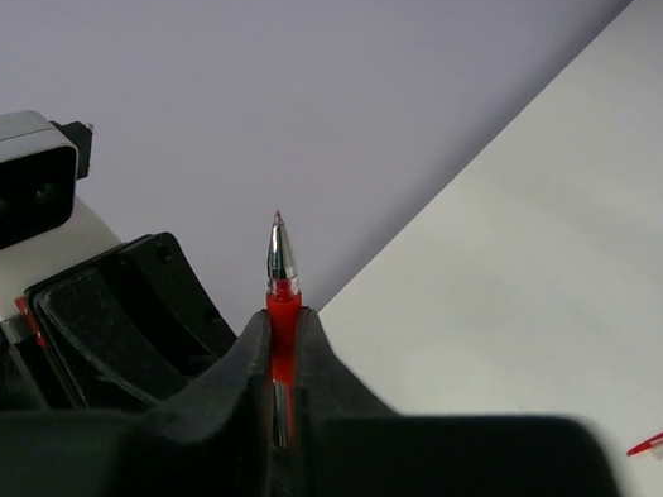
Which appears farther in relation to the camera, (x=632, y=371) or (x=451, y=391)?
(x=451, y=391)

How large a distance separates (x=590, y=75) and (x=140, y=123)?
488 mm

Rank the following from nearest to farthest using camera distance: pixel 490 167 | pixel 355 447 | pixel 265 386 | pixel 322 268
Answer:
pixel 355 447 < pixel 265 386 < pixel 490 167 < pixel 322 268

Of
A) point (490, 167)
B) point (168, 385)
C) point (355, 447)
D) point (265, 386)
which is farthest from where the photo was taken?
point (490, 167)

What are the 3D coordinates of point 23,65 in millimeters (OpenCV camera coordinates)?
(-288, -171, 451)

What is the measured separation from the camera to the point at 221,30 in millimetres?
489

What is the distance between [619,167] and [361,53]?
276mm

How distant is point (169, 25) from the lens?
1.555 feet

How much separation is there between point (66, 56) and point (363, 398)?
49.9cm

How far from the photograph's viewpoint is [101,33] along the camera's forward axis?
45.9 centimetres

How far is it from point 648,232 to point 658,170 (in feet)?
0.214

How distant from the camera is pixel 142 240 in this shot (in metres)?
0.195

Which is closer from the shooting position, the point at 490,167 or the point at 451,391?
the point at 451,391

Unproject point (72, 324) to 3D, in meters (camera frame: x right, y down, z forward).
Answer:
(-0.090, 0.026, 0.167)

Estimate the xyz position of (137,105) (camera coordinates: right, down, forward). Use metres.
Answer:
(-0.198, -0.145, 0.498)

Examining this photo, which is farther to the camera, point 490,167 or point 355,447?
point 490,167

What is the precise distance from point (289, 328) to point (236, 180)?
1.478 ft

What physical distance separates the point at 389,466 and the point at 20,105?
0.550 meters

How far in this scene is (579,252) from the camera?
442mm

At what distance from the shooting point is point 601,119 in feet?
1.689

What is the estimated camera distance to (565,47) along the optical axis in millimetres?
602

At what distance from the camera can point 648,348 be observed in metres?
0.358

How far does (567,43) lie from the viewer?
1.970ft
